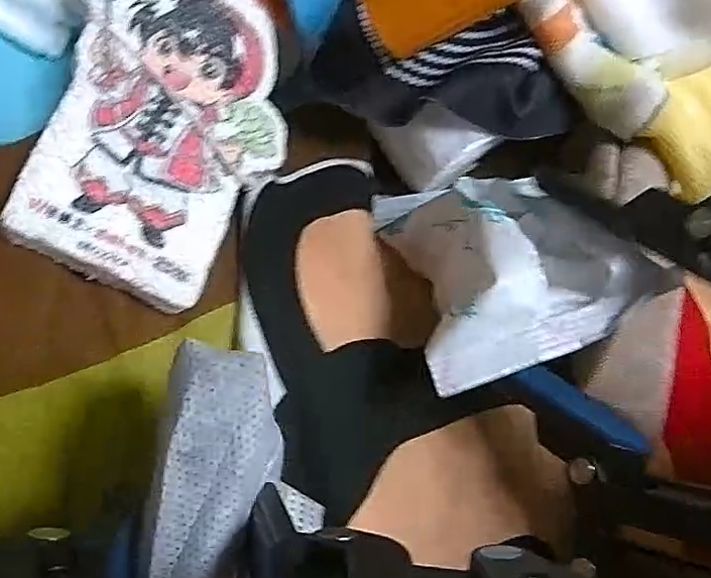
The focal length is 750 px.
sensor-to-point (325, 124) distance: 0.258 metres
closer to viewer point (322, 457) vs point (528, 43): Point (322, 457)
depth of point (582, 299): 0.196 metres
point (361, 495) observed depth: 0.192 metres
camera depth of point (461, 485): 0.217 metres
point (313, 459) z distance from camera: 0.187 metres
